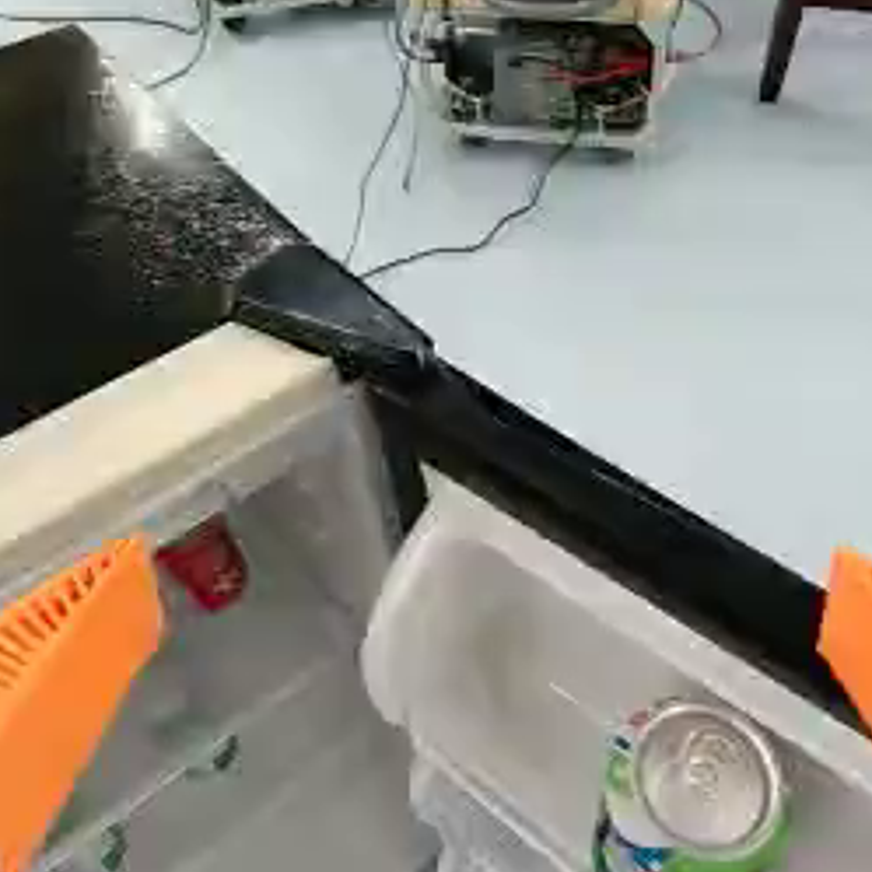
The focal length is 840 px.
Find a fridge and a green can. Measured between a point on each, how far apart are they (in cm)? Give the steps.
Fridge: pixel (471, 597), depth ~ 37.6 cm
Green can: pixel (688, 842), depth ~ 27.9 cm
Gap in the image plane ~ 9.4 cm
Depth gap = 37.6 - 27.9 = 9.7 cm
Total distance = sqrt(gap in the image plane**2 + depth gap**2) = sqrt(9.4**2 + 9.7**2) = 13.5 cm
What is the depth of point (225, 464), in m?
0.345
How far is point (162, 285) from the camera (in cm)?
38.6
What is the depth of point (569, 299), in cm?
156.1
